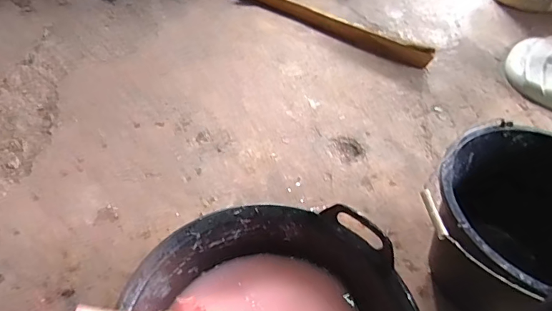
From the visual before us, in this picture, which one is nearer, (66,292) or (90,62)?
(66,292)

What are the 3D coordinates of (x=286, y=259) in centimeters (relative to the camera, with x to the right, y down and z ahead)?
(1.7, 18.0, 75.2)

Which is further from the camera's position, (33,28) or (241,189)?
(33,28)

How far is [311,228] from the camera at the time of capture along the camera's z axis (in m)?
0.72

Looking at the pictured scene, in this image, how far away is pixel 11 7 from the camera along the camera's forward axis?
1360 millimetres

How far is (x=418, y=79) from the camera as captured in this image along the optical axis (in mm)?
1222

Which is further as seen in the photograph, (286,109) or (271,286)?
(286,109)

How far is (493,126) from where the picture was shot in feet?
2.50

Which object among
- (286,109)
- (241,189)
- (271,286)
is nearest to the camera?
(271,286)

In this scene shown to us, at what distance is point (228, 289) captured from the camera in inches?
27.71

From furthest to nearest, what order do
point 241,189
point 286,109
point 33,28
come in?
point 33,28
point 286,109
point 241,189

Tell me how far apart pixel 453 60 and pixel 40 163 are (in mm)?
1162

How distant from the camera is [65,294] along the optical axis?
75.0 cm

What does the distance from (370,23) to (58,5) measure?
41.88 inches

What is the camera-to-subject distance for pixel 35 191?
896 millimetres

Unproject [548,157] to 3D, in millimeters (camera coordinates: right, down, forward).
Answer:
(478, 2, 771)

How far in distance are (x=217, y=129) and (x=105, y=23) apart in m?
0.64

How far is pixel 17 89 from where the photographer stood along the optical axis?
1.10 m

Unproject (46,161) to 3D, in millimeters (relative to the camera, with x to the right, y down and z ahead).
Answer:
(-525, 14, 956)

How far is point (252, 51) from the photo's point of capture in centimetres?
126.0

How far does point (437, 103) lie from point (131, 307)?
92.5cm

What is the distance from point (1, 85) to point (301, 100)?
0.81 metres

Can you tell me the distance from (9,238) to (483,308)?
34.48 inches
